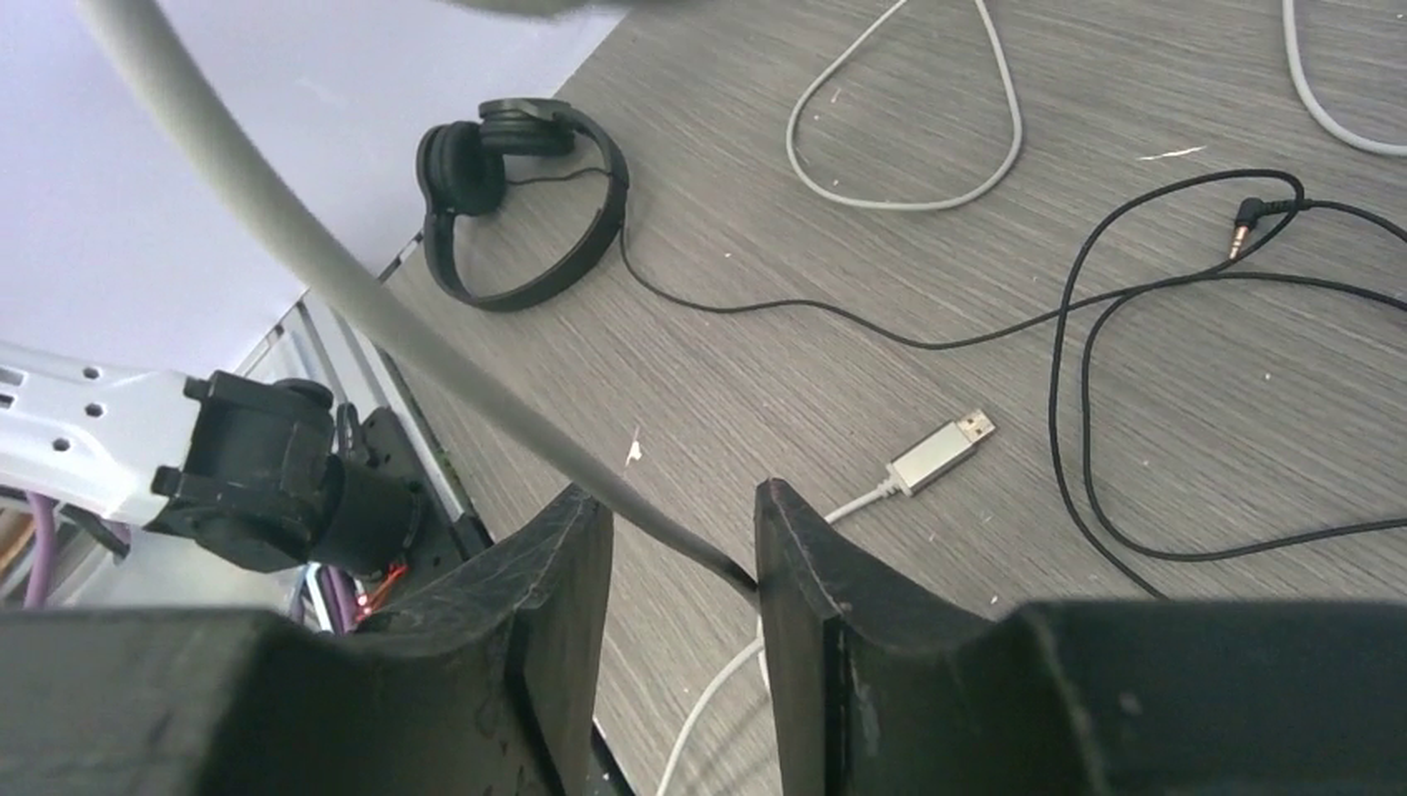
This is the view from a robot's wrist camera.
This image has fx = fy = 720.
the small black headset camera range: 50 centimetres
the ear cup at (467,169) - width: 6 centimetres
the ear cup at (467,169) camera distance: 52 centimetres
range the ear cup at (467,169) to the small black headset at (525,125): 6 centimetres
